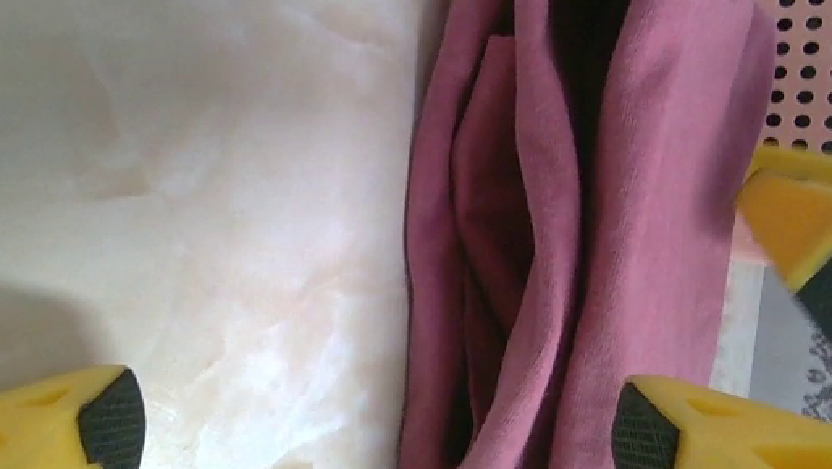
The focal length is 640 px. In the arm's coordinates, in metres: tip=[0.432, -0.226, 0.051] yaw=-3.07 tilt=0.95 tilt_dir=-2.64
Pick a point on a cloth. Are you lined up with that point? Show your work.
Cloth: at (535, 115)
Going straight down, the gripper lands at: (228, 345)
Offset right in the image ≈ 0.054 m
Offset up in the image ≈ 0.041 m
Image right, in the arm's axes = (cos(yaw), sin(yaw)) = (cos(-3.07), sin(-3.07)) = (-0.997, -0.072)
Image up, in the arm's axes = (-sin(yaw), cos(yaw)) = (0.072, -0.997)
Move = offset right × image right + offset up × image up = 0.054 × (-0.997, -0.072) + 0.041 × (0.072, -0.997) = (-0.051, -0.045) m
Goal = tip + move = (0.432, -0.226) + (-0.051, -0.045) = (0.381, -0.271) m
Distance to move = √((-0.051)² + (-0.045)²) = 0.068 m
Lined up (within 0.02 m)? 0.068 ≥ 0.02, so no
